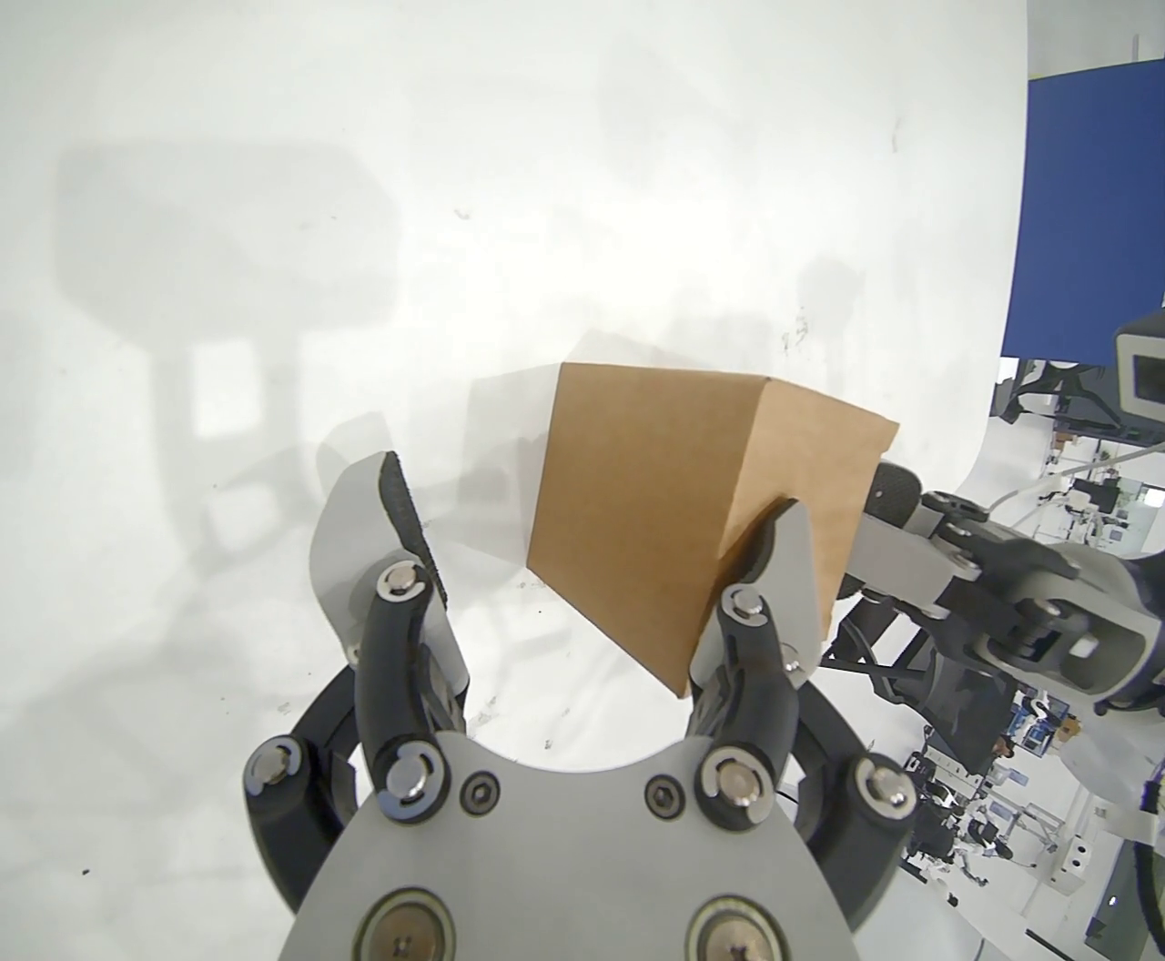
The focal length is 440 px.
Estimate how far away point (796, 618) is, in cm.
8.8
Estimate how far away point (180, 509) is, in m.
0.101
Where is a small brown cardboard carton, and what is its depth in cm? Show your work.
Location: (661, 471)
Opposite edges: (636, 659), (737, 374)
Size in pixels = sqrt((737 - 636)^2 + (659 - 374)^2) = 302 px
True size ≈ 8.0 cm
Distance from the camera = focal length * true size / size in pixels = 440 * 8.0 / 302 = 11.7 cm
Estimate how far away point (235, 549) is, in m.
0.110
